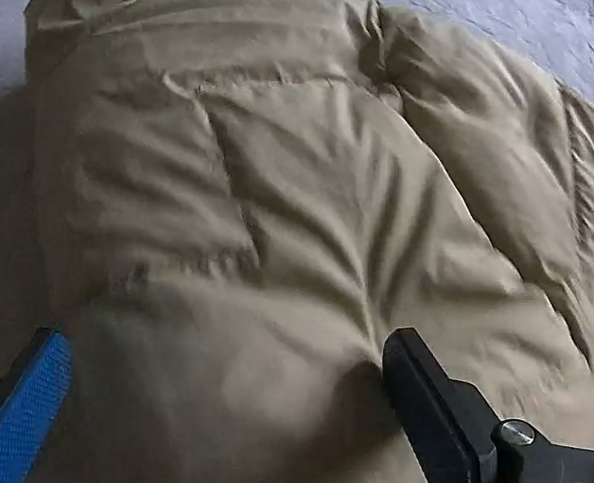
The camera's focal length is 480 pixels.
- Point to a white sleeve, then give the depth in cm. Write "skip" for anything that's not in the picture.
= skip
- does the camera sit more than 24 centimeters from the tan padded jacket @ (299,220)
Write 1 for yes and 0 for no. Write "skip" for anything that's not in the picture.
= 0
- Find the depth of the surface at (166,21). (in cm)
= 13.8
